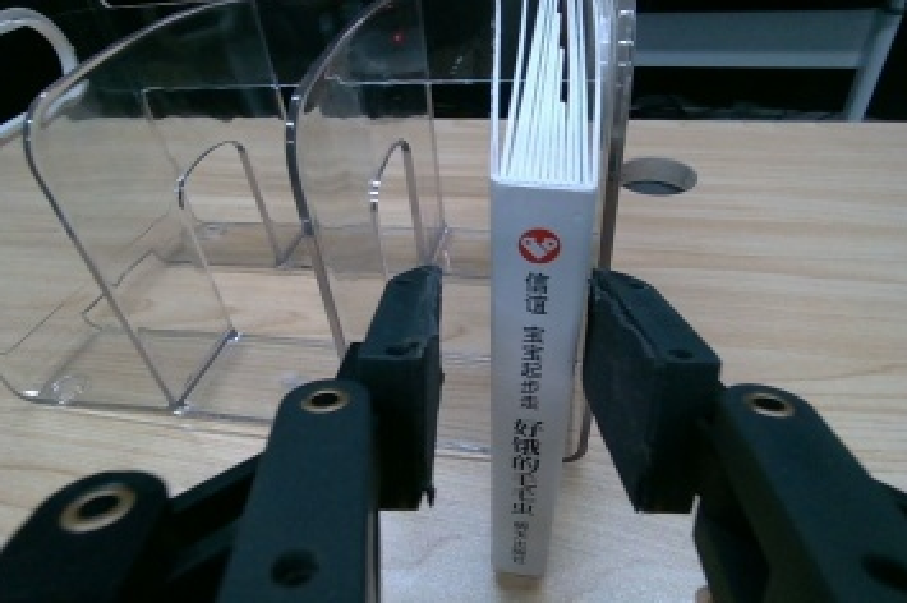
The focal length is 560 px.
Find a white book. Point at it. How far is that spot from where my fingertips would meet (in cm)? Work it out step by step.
Where the fingertips would meet: at (513, 328), depth ≈ 11.2 cm
White book: at (548, 141), depth ≈ 8.0 cm
Ahead = object depth - fingertip depth = 8.0 - 11.2 = -3.2 cm
Right of the fingertips ≈ 0.3 cm
Down from the fingertips ≈ -2.9 cm
Total distance = sqrt(ahead^2 + right^2 + down^2) = sqrt((-3.2)^2 + 0.3^2 + (-2.9)^2) = 4.3 cm
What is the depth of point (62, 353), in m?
0.260
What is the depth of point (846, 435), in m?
0.195
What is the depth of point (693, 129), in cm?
39.1
